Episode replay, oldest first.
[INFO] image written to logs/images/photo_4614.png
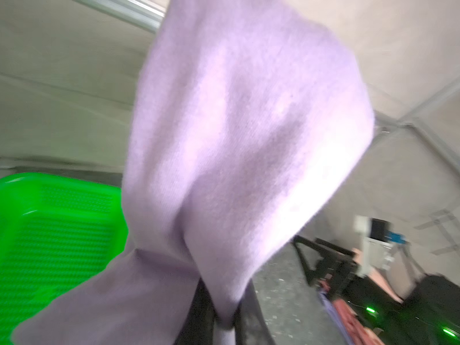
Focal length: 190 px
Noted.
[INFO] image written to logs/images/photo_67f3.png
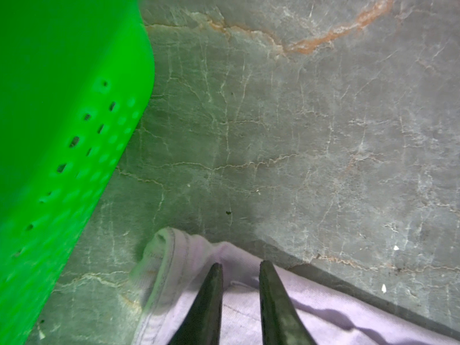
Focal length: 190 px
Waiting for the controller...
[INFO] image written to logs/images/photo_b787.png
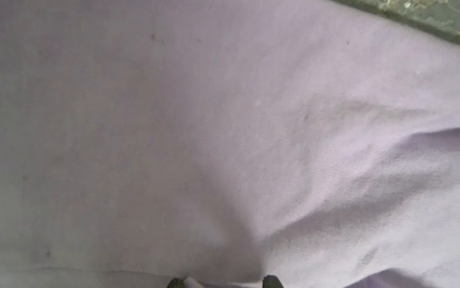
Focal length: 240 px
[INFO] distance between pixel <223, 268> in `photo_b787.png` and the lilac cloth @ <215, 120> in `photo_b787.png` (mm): 61
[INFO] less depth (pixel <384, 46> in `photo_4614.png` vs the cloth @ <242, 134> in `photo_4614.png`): cloth @ <242, 134> in `photo_4614.png`
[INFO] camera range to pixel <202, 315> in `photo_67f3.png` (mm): 65
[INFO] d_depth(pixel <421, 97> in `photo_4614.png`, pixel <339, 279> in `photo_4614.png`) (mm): 377
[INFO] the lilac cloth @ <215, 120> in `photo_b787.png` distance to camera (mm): 94
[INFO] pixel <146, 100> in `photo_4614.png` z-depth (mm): 65
